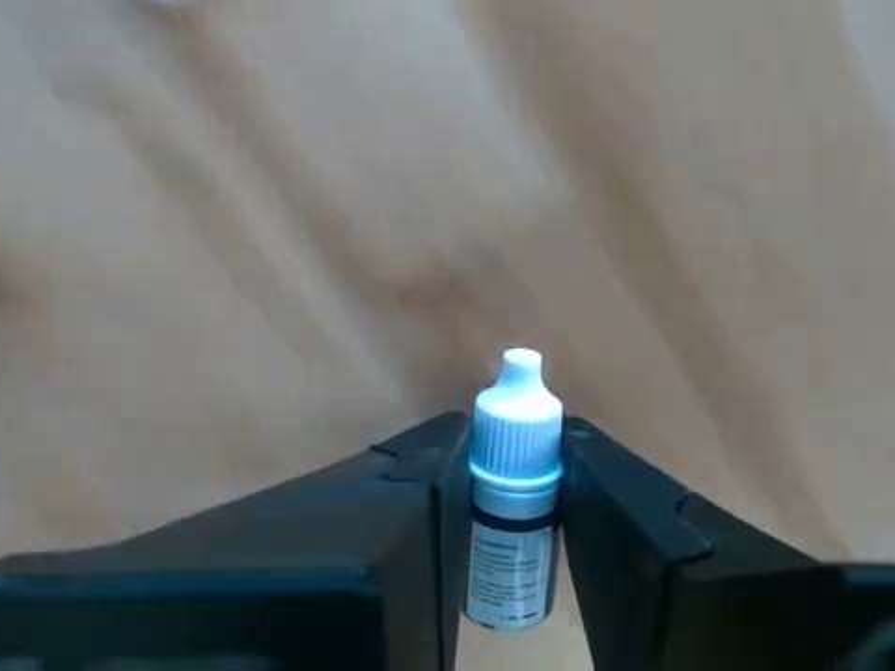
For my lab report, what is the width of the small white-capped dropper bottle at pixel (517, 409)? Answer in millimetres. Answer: 13
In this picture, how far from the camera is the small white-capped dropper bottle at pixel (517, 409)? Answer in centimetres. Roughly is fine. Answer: 9
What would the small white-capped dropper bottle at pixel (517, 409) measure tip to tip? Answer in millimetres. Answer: 46
